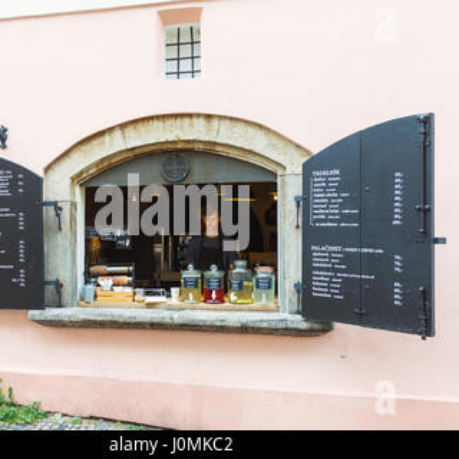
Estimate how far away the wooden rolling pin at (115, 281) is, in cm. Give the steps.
Edge pixels: (97, 280), (132, 280)
Real size ≈ 39.2 cm
Size in pixels = 132 − 97 = 35 px
Focal length ≈ 470 px
Depth = focal length × real size / size in pixels = 470 × 39.2 / 35 = 526.4 cm
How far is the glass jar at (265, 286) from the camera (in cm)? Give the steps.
Edge pixels: (264, 266), (263, 305)
Real size ≈ 39.4 cm
Size in pixels = √((264 − 263)² + (305 − 266)²) = 39 px
Depth = focal length × real size / size in pixels = 470 × 39.4 / 39 = 474.8 cm
